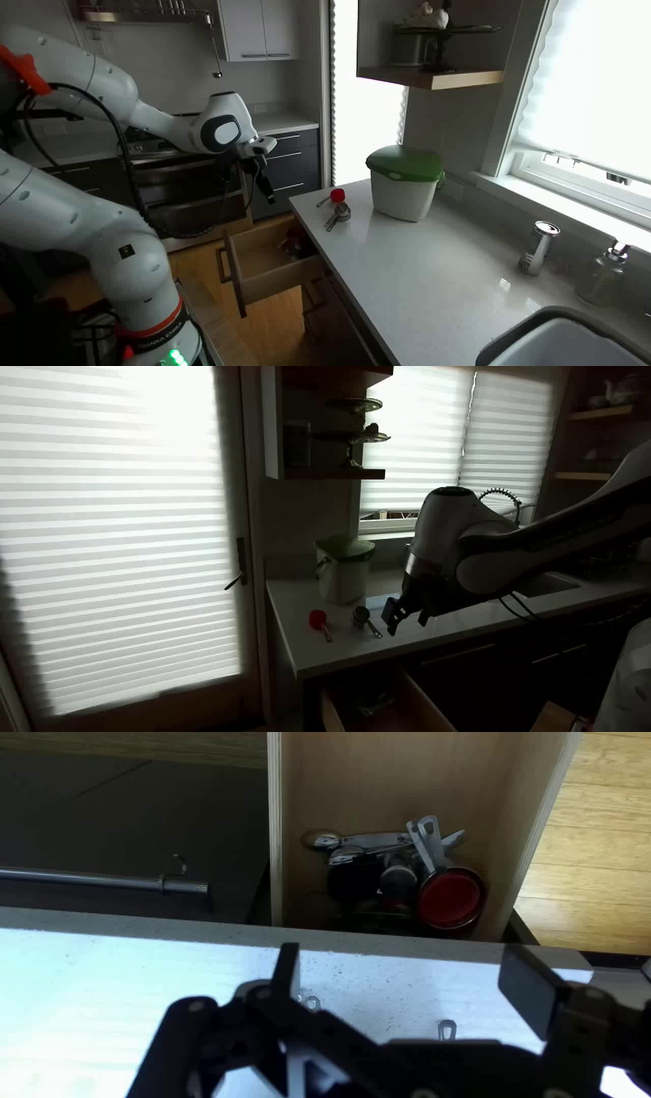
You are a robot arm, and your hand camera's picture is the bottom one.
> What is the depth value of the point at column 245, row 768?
113.7 cm
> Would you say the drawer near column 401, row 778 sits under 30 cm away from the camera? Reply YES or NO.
NO
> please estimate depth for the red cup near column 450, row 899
45.6 cm
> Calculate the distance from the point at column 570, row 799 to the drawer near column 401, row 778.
103.0 cm
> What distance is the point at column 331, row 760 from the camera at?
41.1 cm
